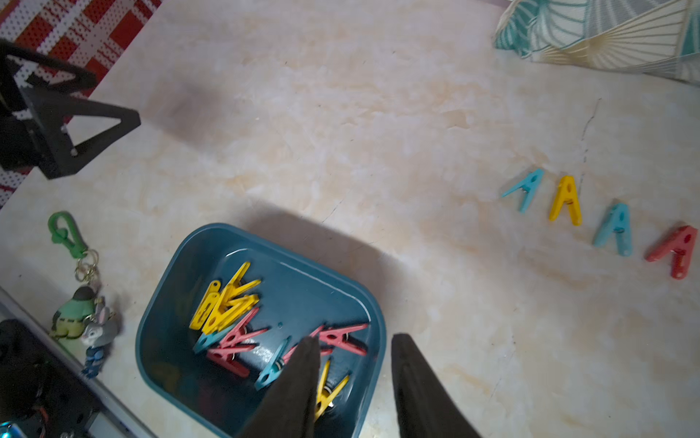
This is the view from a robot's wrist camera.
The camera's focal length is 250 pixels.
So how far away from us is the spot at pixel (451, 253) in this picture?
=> Close to 30.1 centimetres.
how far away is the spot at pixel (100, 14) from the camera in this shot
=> Around 45.2 centimetres.
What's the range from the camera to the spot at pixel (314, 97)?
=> Estimated at 38.6 centimetres.
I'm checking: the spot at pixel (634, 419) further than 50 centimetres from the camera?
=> nope
